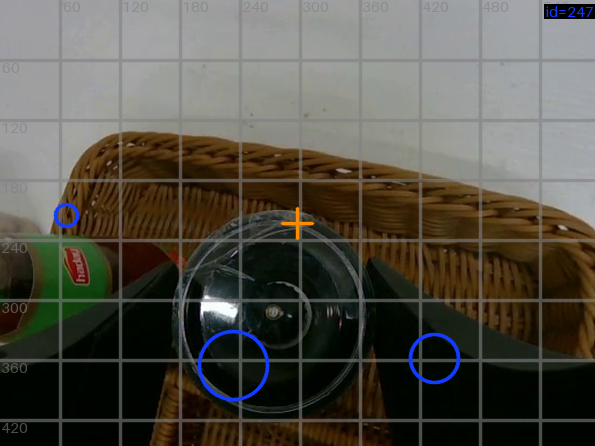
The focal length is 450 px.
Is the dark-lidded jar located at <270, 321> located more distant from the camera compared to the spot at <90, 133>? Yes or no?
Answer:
No
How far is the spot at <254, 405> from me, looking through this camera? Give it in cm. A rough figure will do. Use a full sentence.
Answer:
Measured from the camera, the spot at <254, 405> is 13 cm away.
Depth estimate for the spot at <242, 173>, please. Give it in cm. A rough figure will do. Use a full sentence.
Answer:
The spot at <242, 173> lies at roughly 25 cm from the camera.
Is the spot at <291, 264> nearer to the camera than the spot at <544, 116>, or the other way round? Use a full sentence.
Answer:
Between the spot at <544, 116> and the spot at <291, 264>, the lens is nearest to the spot at <291, 264>.
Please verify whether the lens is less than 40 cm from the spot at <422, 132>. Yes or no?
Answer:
Yes
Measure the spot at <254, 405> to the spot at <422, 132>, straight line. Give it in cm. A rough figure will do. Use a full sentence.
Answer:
In the real scene, the spot at <254, 405> and the spot at <422, 132> are separated by 21 cm, point to point.
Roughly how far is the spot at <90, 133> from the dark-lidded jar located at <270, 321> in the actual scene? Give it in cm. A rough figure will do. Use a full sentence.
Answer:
Taking depth into account, the spot at <90, 133> and the dark-lidded jar located at <270, 321> are 28 cm apart.
